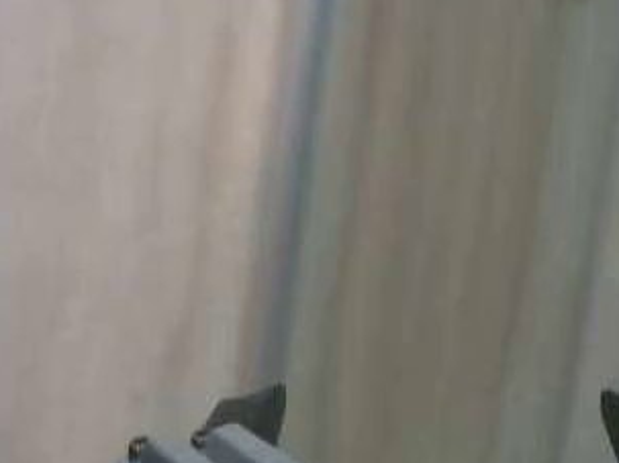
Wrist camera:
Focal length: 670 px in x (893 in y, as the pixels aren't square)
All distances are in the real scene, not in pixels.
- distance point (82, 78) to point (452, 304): 39.1cm.
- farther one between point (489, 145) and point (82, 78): Point (489, 145).
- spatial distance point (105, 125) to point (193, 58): 10.1cm.
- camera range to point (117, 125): 63.1cm.
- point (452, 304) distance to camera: 69.6cm.
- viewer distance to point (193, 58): 67.2cm.
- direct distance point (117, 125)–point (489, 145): 37.7cm.
